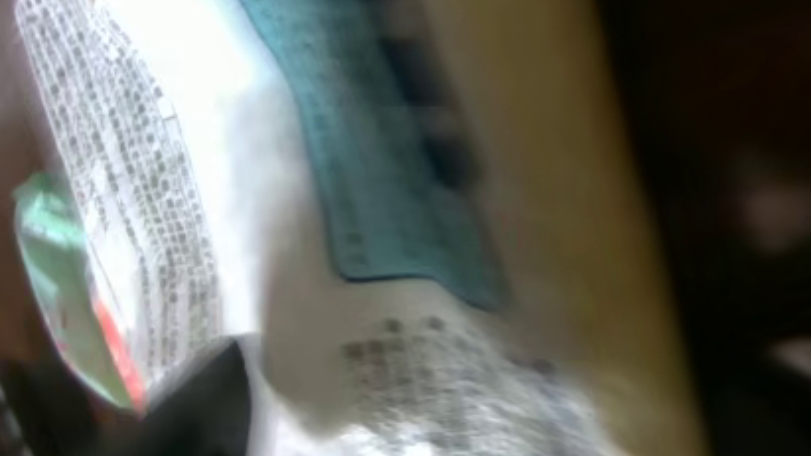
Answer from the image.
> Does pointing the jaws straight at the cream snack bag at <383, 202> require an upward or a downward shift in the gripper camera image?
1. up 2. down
1
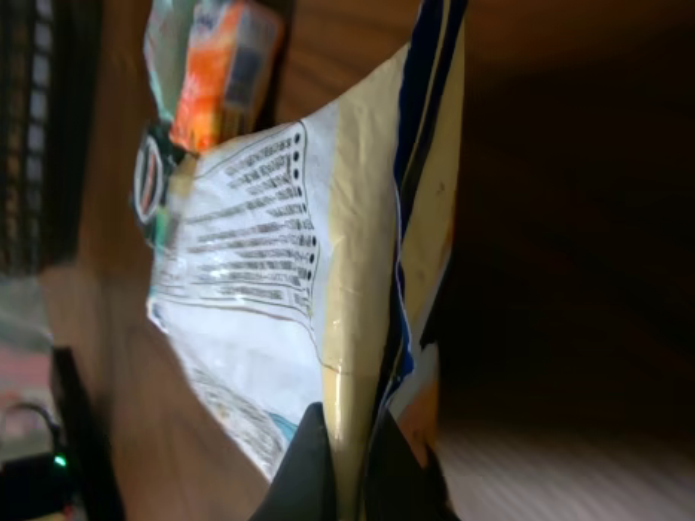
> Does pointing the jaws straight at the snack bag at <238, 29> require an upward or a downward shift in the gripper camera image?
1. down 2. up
2
